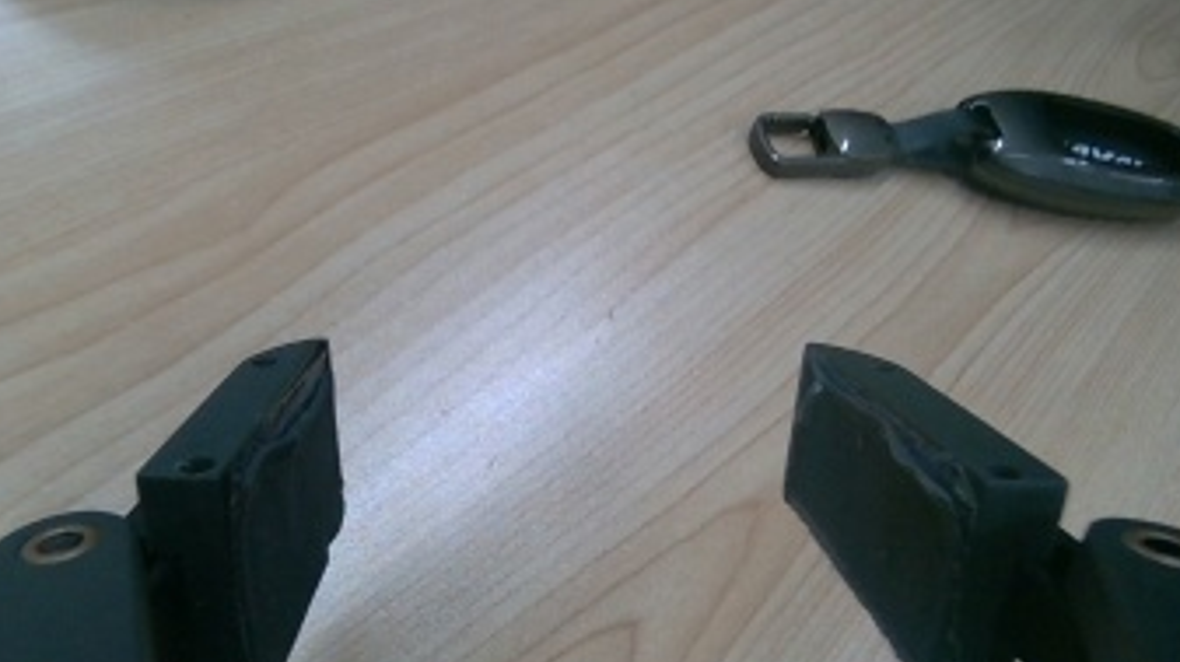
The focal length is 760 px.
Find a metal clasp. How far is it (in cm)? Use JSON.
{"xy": [856, 148], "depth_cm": 21.6}
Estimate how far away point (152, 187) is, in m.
0.17
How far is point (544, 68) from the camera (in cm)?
22.2
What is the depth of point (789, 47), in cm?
25.2
